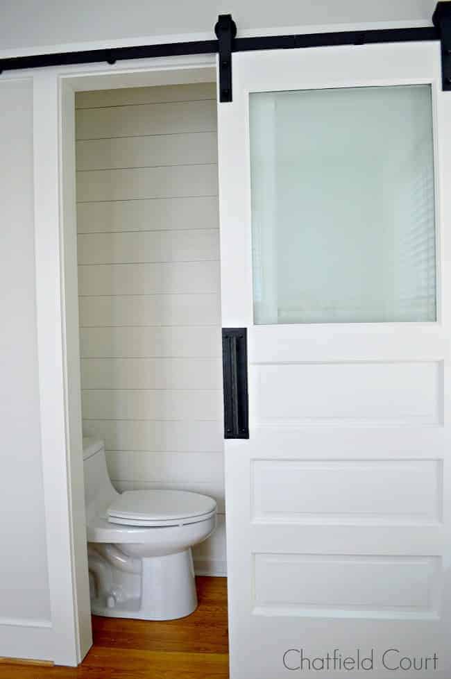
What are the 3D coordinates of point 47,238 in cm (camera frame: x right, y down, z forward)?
(-66, -37, 210)

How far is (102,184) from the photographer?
9.53ft

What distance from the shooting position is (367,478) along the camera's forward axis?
1.91 meters

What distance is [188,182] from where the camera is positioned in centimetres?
284

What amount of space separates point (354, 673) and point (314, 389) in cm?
96

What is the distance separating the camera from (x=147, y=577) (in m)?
2.47

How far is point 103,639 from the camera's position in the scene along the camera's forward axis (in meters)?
2.32

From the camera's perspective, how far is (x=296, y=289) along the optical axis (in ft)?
6.33

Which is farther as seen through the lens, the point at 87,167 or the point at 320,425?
the point at 87,167

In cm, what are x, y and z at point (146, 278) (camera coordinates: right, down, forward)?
(-40, -31, 288)

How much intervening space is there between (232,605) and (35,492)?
85 cm

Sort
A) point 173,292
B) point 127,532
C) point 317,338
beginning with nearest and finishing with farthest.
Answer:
point 317,338 → point 127,532 → point 173,292

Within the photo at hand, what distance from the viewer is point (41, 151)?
2.09 m

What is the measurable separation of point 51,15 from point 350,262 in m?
1.40

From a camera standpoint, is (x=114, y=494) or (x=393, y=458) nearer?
(x=393, y=458)

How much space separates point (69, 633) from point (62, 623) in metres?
0.04

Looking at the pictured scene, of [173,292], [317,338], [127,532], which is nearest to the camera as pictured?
[317,338]

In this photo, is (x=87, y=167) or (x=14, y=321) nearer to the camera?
(x=14, y=321)

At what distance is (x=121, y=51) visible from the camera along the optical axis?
1.99m

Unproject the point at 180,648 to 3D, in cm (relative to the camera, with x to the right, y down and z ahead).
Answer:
(-18, 123, 225)

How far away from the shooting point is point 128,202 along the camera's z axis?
9.47 ft

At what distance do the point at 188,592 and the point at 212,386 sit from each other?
3.12ft

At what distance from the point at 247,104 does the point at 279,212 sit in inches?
14.7
